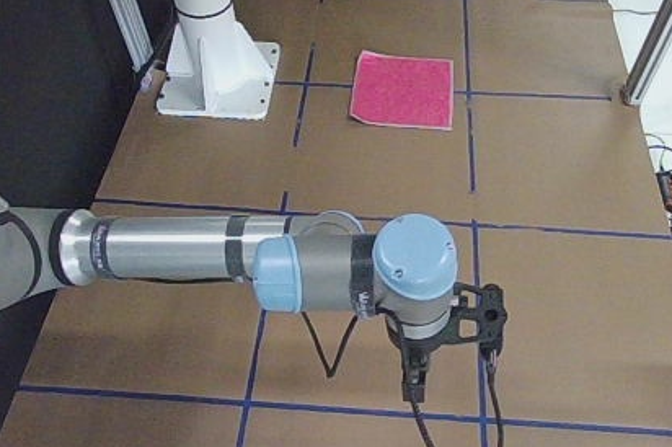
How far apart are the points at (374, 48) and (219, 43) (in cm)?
41.8
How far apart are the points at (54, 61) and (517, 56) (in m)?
1.082
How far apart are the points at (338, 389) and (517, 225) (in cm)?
49.9
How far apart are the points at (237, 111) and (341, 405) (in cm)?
74.0
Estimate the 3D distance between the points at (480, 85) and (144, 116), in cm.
80.4
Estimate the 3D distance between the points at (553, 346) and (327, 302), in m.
0.649
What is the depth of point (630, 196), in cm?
127.7
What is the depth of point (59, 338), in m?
1.087
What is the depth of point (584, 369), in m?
1.059
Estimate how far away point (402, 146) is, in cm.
135.7
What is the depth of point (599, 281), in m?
1.160
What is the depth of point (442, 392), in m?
1.033
